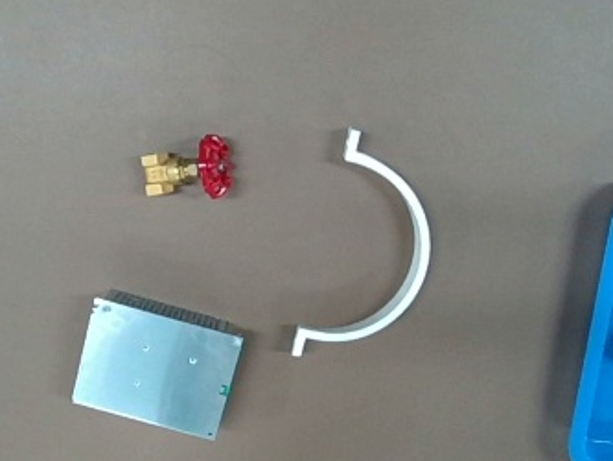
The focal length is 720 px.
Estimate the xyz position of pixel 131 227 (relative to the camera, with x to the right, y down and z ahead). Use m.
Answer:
(-0.154, -0.002, 0.614)

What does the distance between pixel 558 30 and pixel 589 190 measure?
13.6 cm

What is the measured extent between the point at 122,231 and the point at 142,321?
0.083 m

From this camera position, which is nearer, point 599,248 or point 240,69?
point 240,69

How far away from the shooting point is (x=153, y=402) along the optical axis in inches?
23.70

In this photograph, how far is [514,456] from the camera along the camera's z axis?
0.670m

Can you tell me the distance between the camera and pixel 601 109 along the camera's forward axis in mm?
622

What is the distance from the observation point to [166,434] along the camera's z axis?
647 millimetres

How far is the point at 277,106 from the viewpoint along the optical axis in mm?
605

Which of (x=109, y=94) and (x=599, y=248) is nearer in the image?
(x=109, y=94)

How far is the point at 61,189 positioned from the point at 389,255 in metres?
0.291

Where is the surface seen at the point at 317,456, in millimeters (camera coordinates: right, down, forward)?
(9, 209, 659)

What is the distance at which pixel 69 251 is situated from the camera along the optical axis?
0.614m

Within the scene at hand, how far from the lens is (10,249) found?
2.002 ft

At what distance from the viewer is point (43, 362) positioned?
0.629 metres

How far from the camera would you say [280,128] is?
60.8 centimetres

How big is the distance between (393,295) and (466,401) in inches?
4.73

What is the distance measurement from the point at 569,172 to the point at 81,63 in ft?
1.381

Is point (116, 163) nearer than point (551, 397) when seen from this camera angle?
Yes

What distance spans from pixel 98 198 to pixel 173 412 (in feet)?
0.646

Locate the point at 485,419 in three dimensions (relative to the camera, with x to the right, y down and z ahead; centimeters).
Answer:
(16.0, 17.2, 66.3)
